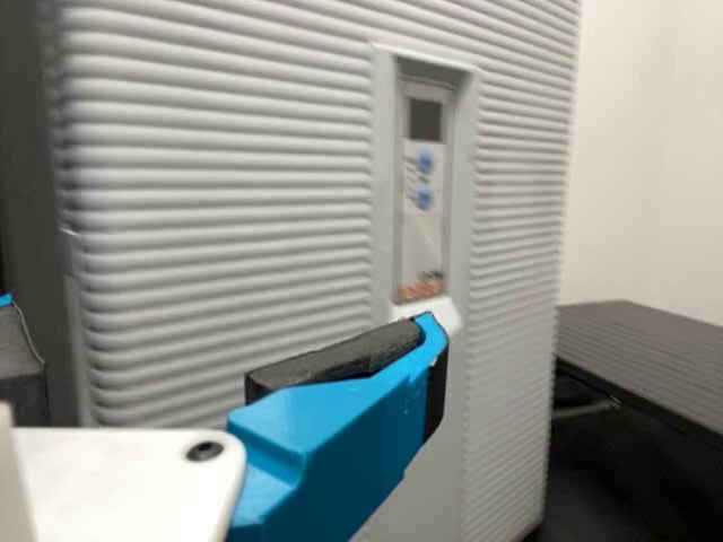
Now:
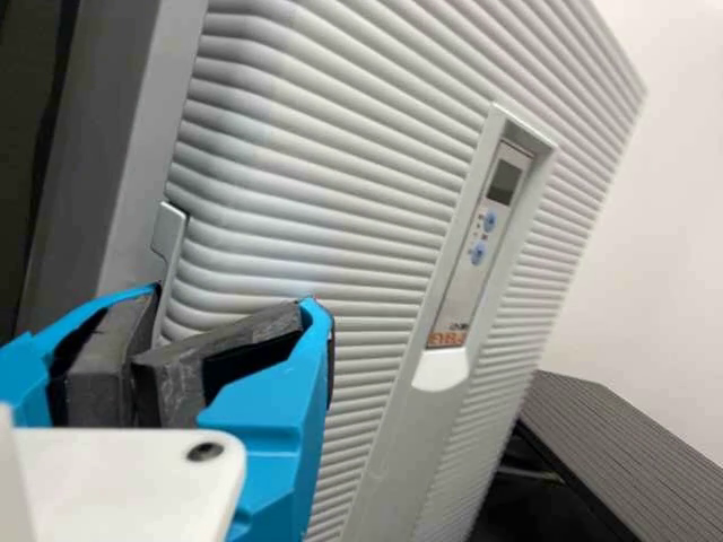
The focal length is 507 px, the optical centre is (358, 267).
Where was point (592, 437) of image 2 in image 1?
[635, 351]
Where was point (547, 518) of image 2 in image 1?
[617, 448]
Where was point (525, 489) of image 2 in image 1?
[586, 427]
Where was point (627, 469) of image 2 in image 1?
[680, 370]
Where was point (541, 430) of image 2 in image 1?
[582, 361]
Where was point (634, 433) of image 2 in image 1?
[674, 334]
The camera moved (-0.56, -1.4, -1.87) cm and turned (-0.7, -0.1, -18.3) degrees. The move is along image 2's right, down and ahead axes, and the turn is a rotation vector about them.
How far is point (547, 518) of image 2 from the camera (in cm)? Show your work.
In image 1: (617, 448)
Lens distortion: small
Without the rotation = (617, 448) rotated by (0.7, 0.1, 18.3) degrees = (548, 513)
Parallax in y = 513 - 518 = -5 px, too small to triangulate
Depth by eye ~ 54.4 cm
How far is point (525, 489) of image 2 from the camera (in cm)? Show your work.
In image 1: (586, 427)
Lens distortion: small
Without the rotation = (586, 427) rotated by (0.7, 0.1, 18.3) degrees = (525, 484)
Parallax in y = 484 - 489 = -5 px, too small to triangulate
Depth by eye ~ 58.2 cm
